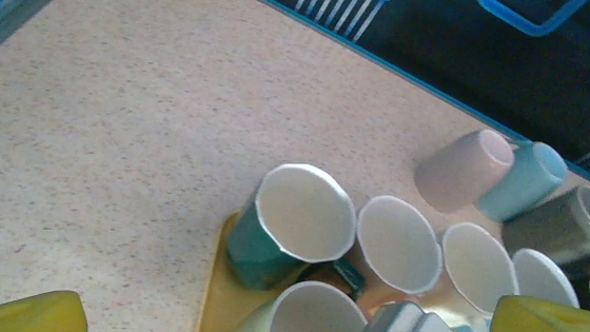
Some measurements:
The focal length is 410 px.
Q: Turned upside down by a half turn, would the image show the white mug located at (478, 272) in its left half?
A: yes
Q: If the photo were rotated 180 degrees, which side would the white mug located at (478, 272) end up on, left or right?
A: left
